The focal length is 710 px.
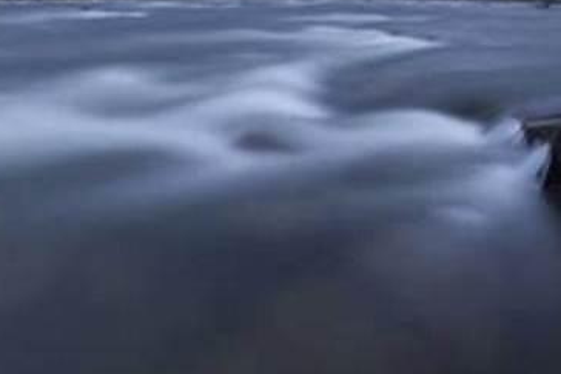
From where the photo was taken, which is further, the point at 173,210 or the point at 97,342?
the point at 173,210

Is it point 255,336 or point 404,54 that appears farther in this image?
point 404,54

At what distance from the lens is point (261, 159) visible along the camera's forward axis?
831 cm

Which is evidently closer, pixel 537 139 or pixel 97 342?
pixel 97 342

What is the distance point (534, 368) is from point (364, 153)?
4568 millimetres

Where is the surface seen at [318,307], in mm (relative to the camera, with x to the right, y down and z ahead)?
(258, 808, 4926)

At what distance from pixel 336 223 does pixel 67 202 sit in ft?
8.46

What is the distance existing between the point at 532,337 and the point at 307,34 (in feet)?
65.8

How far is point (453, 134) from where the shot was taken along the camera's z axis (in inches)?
366

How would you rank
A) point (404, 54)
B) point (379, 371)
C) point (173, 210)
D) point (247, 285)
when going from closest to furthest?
1. point (379, 371)
2. point (247, 285)
3. point (173, 210)
4. point (404, 54)

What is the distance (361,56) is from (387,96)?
594 cm

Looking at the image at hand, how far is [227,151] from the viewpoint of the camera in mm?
8699

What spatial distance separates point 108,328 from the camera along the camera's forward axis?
15.2 ft

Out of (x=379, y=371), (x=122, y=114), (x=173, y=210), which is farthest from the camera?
(x=122, y=114)

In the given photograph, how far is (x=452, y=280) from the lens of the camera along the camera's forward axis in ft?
17.6

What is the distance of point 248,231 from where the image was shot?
20.3 ft

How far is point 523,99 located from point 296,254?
632 cm

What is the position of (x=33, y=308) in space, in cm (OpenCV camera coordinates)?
(-163, 79, 480)

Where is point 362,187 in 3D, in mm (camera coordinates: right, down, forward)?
(852, -10, 7346)

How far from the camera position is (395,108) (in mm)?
10953

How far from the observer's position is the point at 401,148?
8.69 m

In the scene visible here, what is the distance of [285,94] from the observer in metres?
12.2

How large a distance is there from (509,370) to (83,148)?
6111 mm
